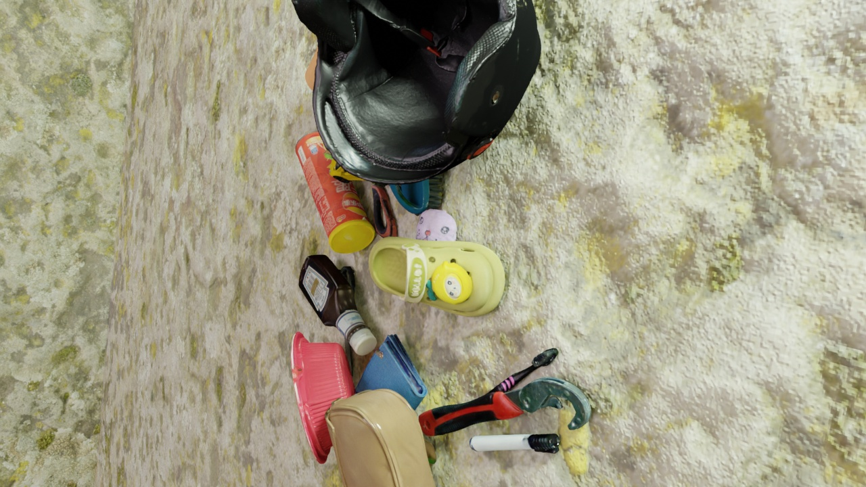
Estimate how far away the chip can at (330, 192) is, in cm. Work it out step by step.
Edge pixels: (304, 135), (358, 251)
True size parallel to the image plane ≈ 20.3 cm
Apparent size = √((358 - 304)² + (251 - 135)²) = 128 px
Focal length ≈ 620 px
Distance from the camera = focal length · true size / apparent size = 620 · 20.3 / 128 = 98.3 cm
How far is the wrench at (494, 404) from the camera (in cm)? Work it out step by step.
Edge pixels: (418, 415), (591, 408)
True size parallel to the image plane ≈ 19.8 cm
Apparent size = √((591 - 418)² + (415 - 408)²) = 173 px
Distance from the camera = focal length · true size / apparent size = 620 · 19.8 / 173 = 71.0 cm
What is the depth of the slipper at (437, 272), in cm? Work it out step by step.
Edge pixels: (369, 254), (505, 288)
True size parallel to the image plane ≈ 16.8 cm
Apparent size = √((505 - 369)² + (288 - 254)²) = 140 px
Distance from the camera = focal length · true size / apparent size = 620 · 16.8 / 140 = 74.4 cm
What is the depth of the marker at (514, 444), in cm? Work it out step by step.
Edge pixels: (469, 443), (559, 443)
True size parallel to the image plane ≈ 10.1 cm
Apparent size = 559 - 469 = 90 px
Distance from the camera = focal length · true size / apparent size = 620 · 10.1 / 90 = 69.6 cm
